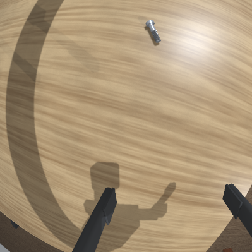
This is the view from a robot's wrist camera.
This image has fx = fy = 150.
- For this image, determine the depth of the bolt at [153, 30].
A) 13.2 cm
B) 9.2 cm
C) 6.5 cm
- A) 13.2 cm
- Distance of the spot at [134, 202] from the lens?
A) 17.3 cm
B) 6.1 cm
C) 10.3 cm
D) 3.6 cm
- A) 17.3 cm
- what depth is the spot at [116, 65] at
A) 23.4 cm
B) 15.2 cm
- B) 15.2 cm
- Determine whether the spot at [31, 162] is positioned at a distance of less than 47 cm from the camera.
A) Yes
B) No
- A) Yes
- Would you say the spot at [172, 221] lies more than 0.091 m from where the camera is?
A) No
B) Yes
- B) Yes
